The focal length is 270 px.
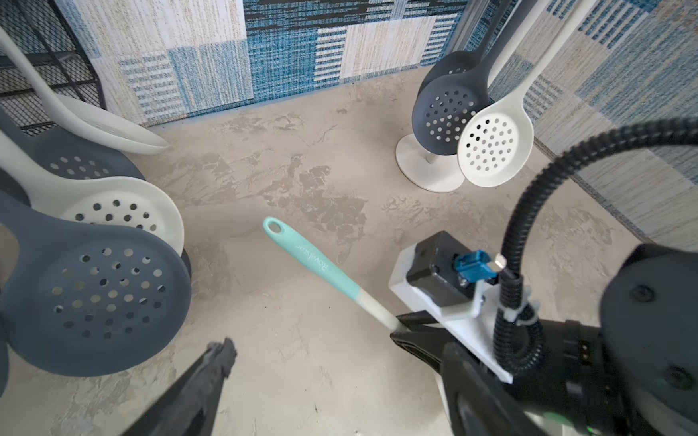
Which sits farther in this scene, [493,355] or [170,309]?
[170,309]

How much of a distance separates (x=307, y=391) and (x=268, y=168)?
0.309m

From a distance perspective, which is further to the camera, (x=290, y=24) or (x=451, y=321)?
(x=290, y=24)

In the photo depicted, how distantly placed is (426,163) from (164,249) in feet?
1.480

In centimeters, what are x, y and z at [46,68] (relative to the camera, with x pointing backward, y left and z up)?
(-32.3, 40.0, 18.5)

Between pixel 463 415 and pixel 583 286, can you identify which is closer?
pixel 463 415

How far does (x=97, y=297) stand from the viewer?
0.181 metres

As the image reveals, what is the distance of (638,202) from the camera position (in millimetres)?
551

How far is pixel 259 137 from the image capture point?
0.477 meters

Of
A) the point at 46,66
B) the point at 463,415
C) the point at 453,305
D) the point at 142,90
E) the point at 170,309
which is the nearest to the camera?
the point at 463,415

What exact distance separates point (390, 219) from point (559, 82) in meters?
0.501

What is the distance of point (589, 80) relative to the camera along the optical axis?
550 mm

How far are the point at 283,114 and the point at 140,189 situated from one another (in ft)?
1.130

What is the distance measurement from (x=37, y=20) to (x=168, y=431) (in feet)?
1.579

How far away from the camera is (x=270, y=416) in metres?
0.291

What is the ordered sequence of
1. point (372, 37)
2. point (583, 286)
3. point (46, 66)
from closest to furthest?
point (46, 66), point (583, 286), point (372, 37)

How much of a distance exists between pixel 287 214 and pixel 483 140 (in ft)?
0.975

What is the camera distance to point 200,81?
0.455m

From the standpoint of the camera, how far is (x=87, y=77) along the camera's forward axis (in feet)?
1.143

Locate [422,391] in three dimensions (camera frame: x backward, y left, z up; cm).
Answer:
(-33.2, -8.5, -19.0)

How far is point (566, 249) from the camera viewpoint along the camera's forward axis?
49.0 centimetres

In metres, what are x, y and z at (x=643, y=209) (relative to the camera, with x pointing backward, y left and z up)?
(-0.549, -0.568, 0.017)

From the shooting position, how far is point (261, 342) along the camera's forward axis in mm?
322
